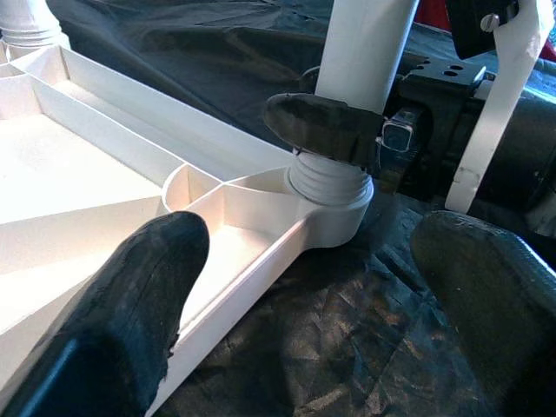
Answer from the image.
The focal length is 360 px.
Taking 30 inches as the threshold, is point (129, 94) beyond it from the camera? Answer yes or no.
no

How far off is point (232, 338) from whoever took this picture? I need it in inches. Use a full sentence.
Point (232, 338) lies at roughly 7.0 inches from the camera.

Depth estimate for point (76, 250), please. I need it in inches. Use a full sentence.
The depth of point (76, 250) is 7.2 inches.

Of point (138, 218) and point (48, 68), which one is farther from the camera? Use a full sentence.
Seen from the camera, of point (48, 68) and point (138, 218) the further one is point (48, 68).

